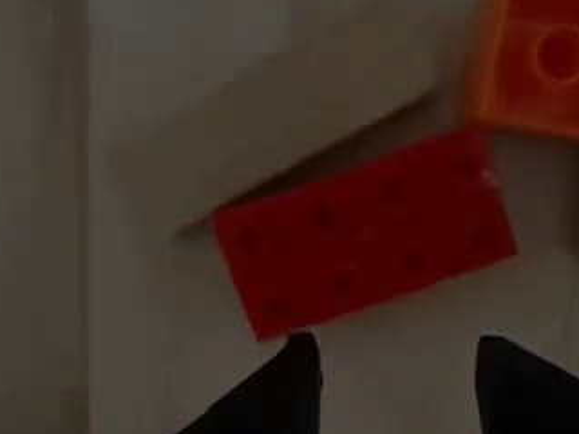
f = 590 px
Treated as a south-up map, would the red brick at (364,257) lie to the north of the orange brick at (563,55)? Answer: yes
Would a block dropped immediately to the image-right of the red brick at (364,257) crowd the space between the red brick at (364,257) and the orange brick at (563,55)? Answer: yes
